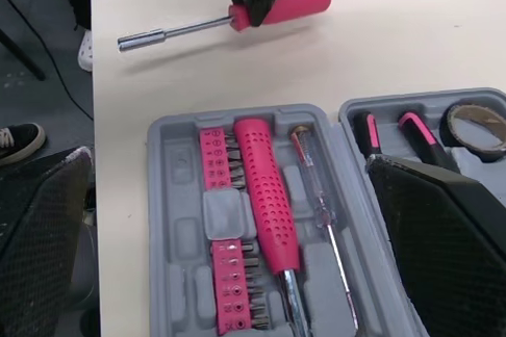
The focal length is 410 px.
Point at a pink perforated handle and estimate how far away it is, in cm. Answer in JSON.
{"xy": [277, 235], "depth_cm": 21.9}
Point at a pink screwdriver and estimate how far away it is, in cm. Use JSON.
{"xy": [309, 1], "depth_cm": 32.2}
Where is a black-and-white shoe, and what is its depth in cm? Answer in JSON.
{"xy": [18, 141], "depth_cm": 108.6}
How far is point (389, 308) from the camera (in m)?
0.196
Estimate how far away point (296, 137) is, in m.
0.261
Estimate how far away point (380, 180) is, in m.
0.098
